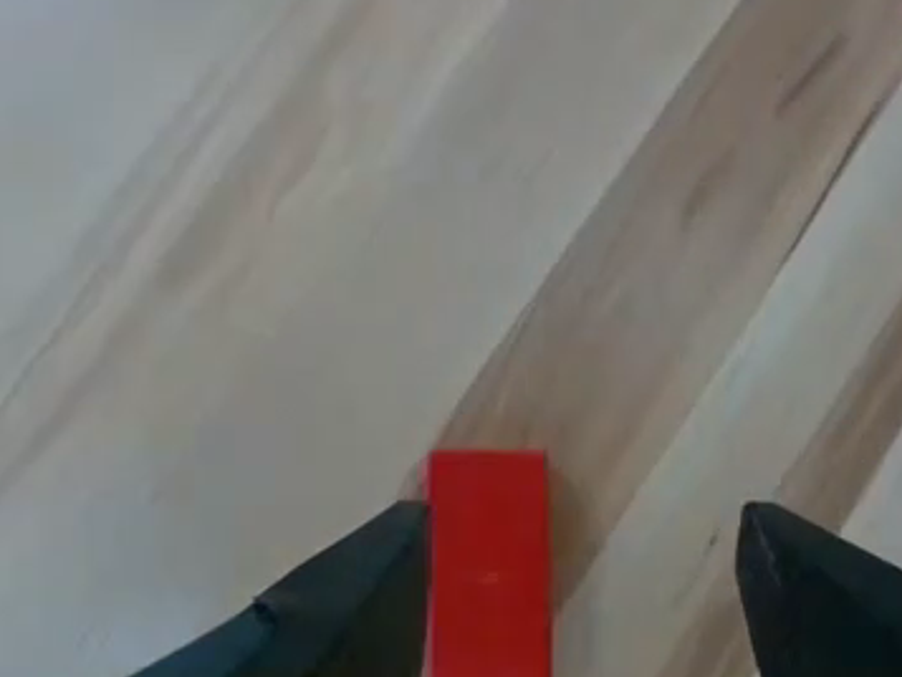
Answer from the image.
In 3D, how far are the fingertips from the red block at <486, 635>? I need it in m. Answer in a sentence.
The fingertips are 0.061 meters from the red block at <486, 635>.
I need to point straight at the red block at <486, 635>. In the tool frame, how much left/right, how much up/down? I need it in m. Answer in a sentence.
The in-plane displacement from the gripper axis to the red block at <486, 635> amounts to 0.018 meters to the left and 0.043 meters down.
